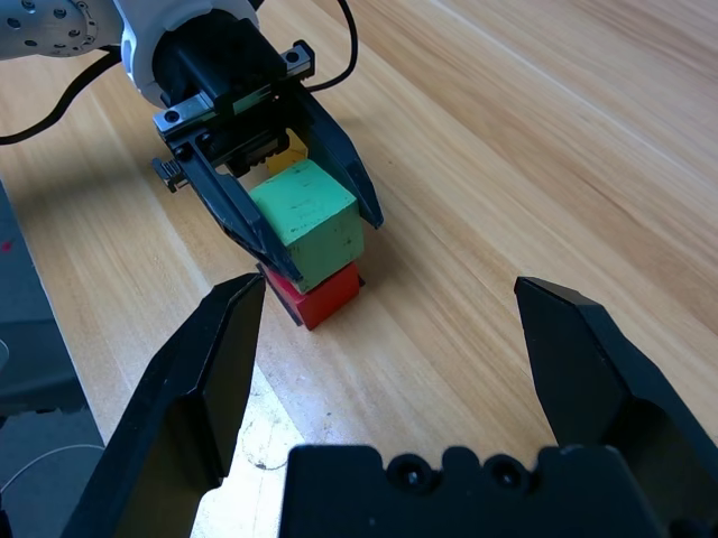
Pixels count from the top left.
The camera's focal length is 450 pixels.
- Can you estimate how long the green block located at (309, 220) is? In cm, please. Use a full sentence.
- The longest side of the green block located at (309, 220) is approximately 5.7 cm.
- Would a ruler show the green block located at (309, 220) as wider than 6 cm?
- Nope.
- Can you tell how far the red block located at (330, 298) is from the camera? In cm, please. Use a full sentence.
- In this image, the depth of the red block located at (330, 298) is roughly 25.3 cm.
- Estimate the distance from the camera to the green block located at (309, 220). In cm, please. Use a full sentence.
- Looking through the camera, the green block located at (309, 220) is about 19.9 cm away.
